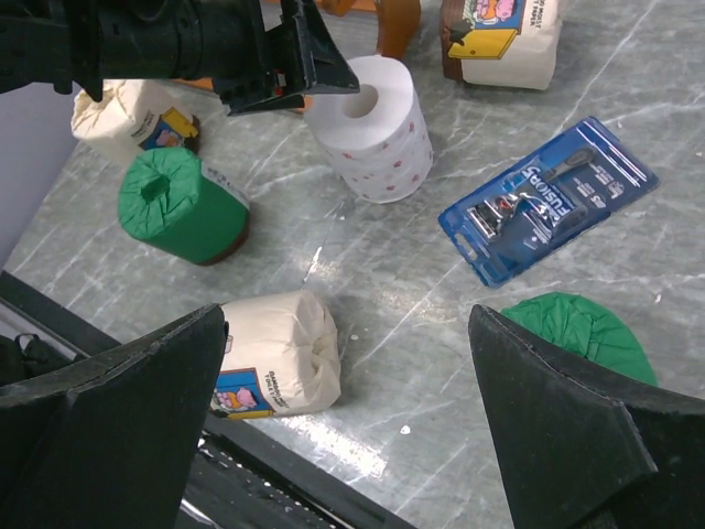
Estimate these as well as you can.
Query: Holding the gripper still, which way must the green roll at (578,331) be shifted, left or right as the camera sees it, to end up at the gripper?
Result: left
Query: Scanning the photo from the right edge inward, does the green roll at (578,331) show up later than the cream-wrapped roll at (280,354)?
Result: no
